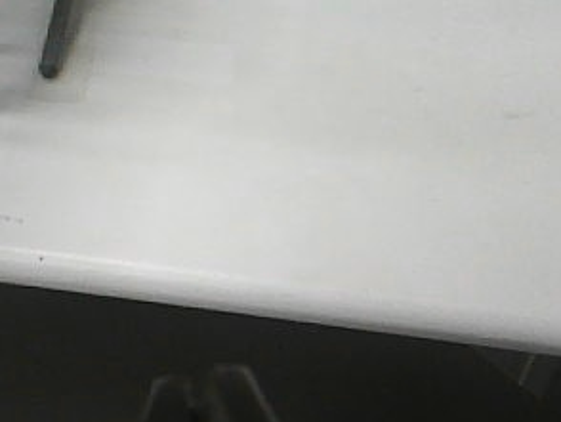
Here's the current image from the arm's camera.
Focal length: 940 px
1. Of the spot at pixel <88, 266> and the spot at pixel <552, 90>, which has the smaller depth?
Closer: the spot at pixel <88, 266>
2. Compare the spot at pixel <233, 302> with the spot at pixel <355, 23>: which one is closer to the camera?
The spot at pixel <233, 302> is closer.
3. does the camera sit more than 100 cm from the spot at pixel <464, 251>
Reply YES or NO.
NO.
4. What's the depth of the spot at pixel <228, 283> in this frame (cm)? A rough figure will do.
The spot at pixel <228, 283> sits about 43 cm away.
